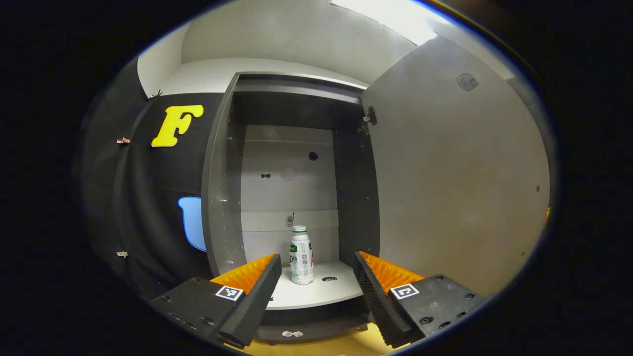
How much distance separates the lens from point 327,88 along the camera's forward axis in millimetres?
360

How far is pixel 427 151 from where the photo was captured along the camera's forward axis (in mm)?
214

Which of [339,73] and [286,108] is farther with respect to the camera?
[339,73]

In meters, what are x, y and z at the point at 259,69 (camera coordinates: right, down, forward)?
(-0.511, -1.152, 1.055)

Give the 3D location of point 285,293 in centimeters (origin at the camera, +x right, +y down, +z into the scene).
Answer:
(-7.5, 32.9, 29.7)

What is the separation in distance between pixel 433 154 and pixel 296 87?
1.150 ft

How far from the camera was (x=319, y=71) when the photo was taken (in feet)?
4.342

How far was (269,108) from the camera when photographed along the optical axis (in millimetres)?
420

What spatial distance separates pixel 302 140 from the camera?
1.962ft

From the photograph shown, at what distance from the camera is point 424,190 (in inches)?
8.79

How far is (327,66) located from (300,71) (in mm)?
439

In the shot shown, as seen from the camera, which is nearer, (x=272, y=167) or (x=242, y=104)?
(x=242, y=104)

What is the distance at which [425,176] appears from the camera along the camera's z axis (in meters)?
0.221

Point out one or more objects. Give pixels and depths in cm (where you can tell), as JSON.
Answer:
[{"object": "bottle", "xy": [301, 255], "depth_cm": 37.4}, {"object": "cabinet door", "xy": [460, 188]}]

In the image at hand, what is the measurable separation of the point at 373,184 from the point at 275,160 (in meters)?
0.353

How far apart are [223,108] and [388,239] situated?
0.475 metres

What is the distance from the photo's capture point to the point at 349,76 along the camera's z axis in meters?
1.487

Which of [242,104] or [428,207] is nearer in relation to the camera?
[428,207]
